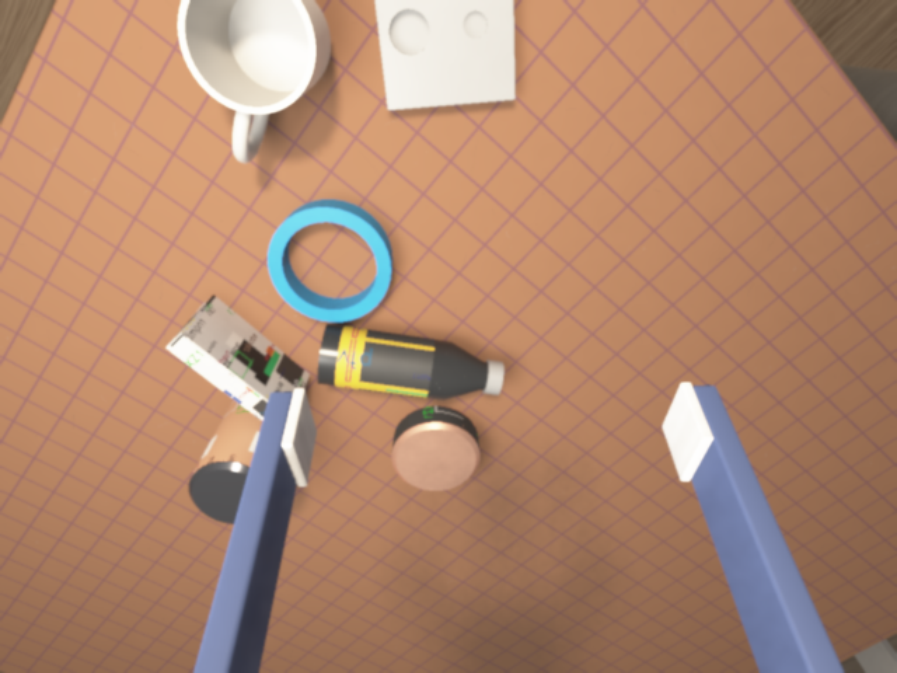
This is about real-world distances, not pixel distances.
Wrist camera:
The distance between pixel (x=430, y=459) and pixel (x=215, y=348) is 9 in.
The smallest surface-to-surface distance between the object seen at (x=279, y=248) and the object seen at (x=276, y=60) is 2 in.
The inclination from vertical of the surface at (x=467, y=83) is 90°.
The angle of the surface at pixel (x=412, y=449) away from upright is 90°.
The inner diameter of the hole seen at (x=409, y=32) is 1 in.
